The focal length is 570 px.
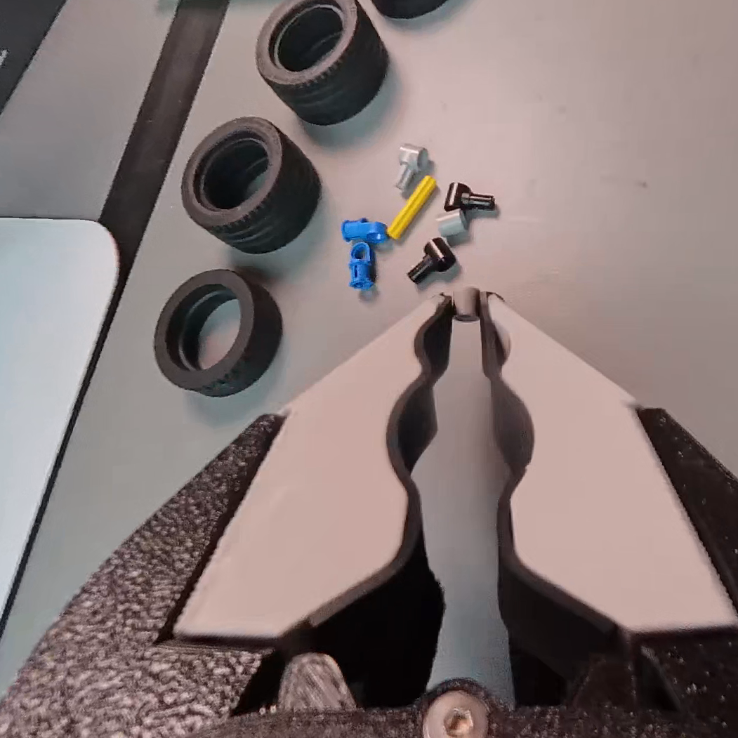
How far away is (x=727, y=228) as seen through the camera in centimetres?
13.8

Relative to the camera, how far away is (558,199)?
0.544ft

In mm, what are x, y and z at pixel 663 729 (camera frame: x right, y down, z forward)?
(27, 33, 47)

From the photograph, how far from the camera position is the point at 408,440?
0.318ft

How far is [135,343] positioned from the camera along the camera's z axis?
240 millimetres

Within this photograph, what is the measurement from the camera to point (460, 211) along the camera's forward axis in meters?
0.174

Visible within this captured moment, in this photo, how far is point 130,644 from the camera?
0.225 ft

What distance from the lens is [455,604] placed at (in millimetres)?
153

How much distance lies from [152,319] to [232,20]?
0.452 feet

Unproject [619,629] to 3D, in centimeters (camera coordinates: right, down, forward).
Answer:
(2.9, 2.9, 6.0)

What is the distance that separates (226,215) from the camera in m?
0.201

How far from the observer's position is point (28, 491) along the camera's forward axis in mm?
240

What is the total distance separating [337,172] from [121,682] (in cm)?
18.1

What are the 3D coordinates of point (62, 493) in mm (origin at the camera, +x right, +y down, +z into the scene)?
(-107, 46, 238)
